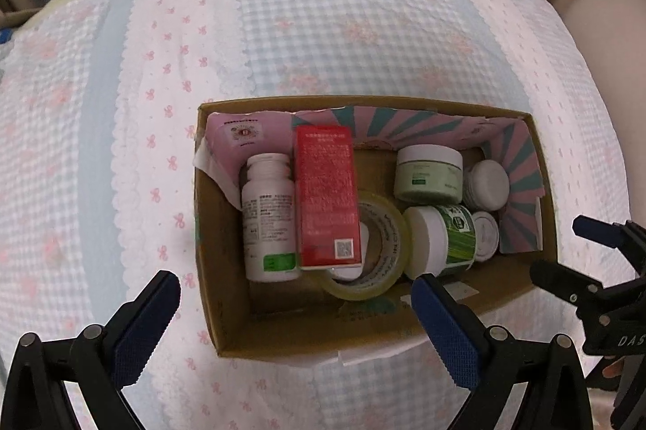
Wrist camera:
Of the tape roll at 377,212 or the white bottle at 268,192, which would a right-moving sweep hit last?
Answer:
The tape roll.
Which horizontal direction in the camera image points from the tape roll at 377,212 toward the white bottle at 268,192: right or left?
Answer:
Left.
